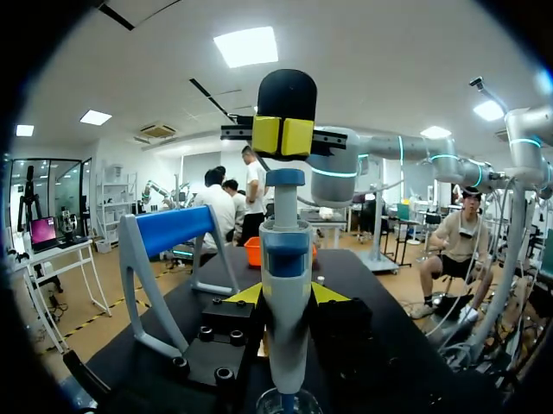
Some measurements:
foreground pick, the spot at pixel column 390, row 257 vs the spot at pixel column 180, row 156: the spot at pixel column 390, row 257
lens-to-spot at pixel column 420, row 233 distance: 3.88 meters
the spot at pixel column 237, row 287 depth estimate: 0.50 meters
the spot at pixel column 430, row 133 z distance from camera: 2.95 meters
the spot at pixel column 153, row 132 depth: 3.00 meters
